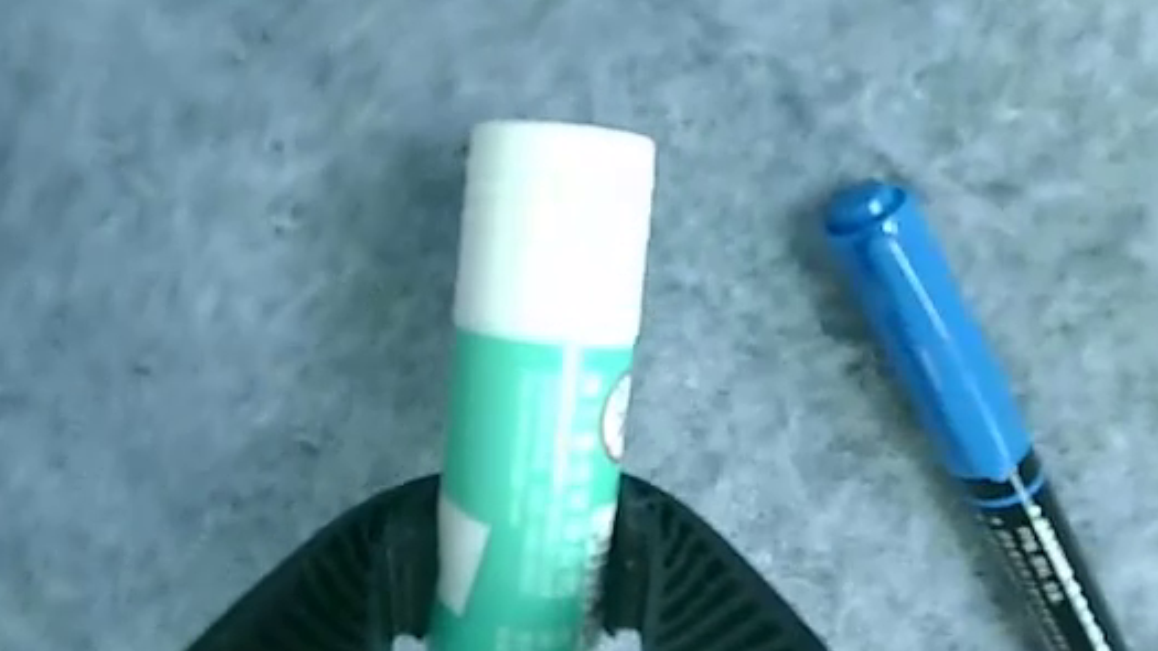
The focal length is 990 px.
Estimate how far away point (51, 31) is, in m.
0.119
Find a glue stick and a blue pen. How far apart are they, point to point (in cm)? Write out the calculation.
Glue stick: at (556, 210), depth ≈ 10.4 cm
Blue pen: at (881, 237), depth ≈ 11.7 cm
Offset across the image ≈ 3.8 cm
Depth offset = 11.7 − 10.4 = 1.3 cm
Total distance = √(offset across the image² + depth offset²) = √(3.8² + 1.3²) = 4.0 cm
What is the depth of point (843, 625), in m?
0.150
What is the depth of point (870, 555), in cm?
14.5
